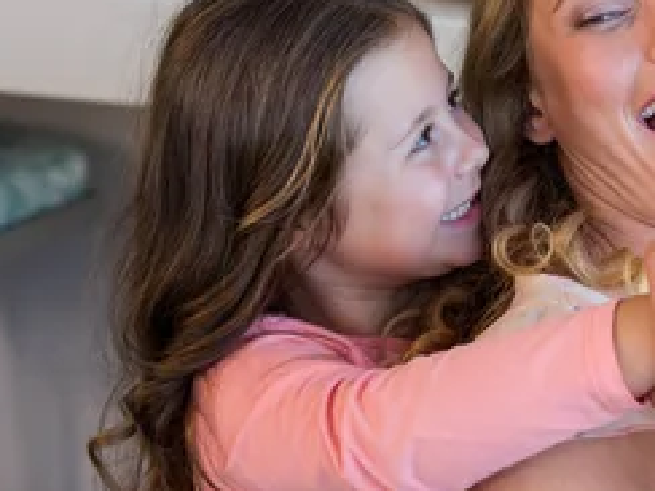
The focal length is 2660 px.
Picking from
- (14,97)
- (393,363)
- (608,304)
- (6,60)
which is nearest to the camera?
(608,304)

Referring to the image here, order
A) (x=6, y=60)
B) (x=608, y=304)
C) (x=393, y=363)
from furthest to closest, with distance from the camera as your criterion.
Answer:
1. (x=6, y=60)
2. (x=393, y=363)
3. (x=608, y=304)

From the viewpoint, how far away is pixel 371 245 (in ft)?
4.72

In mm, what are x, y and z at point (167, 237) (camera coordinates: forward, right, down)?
(1431, -85, -4)

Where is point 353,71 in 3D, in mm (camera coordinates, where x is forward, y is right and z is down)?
(1396, 13, -92)

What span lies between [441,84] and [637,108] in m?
0.12

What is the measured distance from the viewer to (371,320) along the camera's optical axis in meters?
1.51

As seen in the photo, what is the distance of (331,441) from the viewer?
1351mm

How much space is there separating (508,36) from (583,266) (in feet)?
0.45

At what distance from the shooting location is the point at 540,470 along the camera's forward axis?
1278mm

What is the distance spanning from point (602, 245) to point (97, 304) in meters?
1.30

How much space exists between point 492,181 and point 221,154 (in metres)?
0.17

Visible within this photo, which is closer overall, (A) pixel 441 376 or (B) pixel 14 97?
(A) pixel 441 376

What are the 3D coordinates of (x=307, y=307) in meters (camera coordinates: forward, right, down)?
(1.51, -0.01, 0.03)

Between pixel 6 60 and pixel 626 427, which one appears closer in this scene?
pixel 626 427

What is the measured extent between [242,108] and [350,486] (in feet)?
0.68

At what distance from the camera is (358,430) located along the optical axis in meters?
1.33

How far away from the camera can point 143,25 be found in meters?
2.17

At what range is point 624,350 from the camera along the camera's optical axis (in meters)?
1.22

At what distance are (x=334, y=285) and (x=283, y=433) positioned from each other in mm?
138

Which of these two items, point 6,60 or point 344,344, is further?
point 6,60

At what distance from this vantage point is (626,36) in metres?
1.38

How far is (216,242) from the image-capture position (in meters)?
1.42
